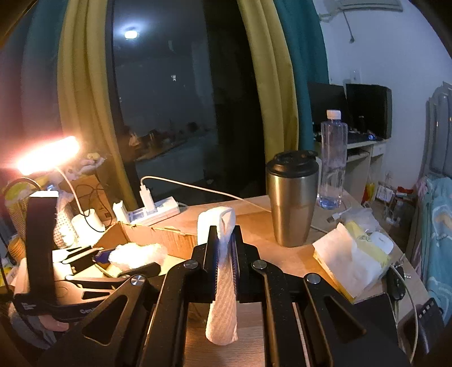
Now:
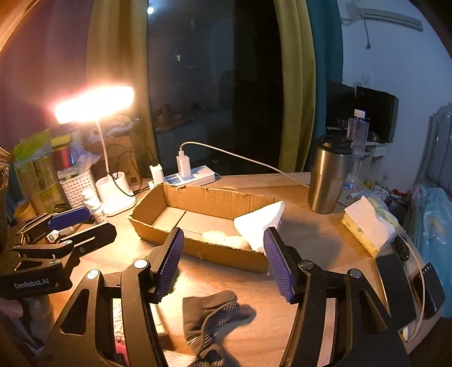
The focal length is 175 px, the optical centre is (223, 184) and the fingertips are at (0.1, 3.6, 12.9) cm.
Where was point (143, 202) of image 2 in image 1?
[101, 240]
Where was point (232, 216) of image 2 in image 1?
[180, 254]
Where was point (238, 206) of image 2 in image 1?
[182, 245]
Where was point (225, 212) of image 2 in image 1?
[173, 250]
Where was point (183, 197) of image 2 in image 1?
[137, 234]
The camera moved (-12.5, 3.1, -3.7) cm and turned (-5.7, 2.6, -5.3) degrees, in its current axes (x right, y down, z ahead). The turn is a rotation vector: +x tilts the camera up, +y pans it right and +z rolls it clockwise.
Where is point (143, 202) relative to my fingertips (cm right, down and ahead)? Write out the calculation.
In image 1: (101, 240)
Lens distortion: too large to triangulate
Depth by eye ≈ 33.2 cm
Right of the camera ≈ -16.4 cm
Down from the camera ≈ 3.7 cm
From the fingertips = (right, down, depth) − fingertips = (-16.4, 3.7, 33.2) − (0.1, 3.6, 12.9) = (-16.5, 0.1, 20.3) cm
Between the fingers? no
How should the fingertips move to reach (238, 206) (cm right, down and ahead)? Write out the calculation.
In image 1: (182, 245)
Lens distortion: small
Without the rotation = (182, 245) rotated by (5.7, -2.6, 5.3) degrees = (170, 222)
Shift in x = 170 − 238 = -68 px
Pixels from centre = 170 − 223 = -53 px
Depth = (focal length × move right − pixels from centre × move ahead) ÷ shift = (175 × (-12.5) − (-53) × (-3.7)) ÷ (-68) = (-2187.5 − 196.1) ÷ (-68) = -2383.6 ÷ (-68) = 35.1 cm
Right of the camera = (x − centre x) × depth ÷ focal length = (238 − 223) × 35.1 ÷ 175 = 3.0 cm
Down from the camera = (y − centre y) × depth ÷ focal length = (206 − 184) × 35.1 ÷ 175 = 4.4 cm
From the fingertips = (right, down, depth) − fingertips = (3.0, 4.4, 35.1) − (0.1, 3.6, 12.9) = (2.9, 0.8, 22.2) cm
Between the fingers? no
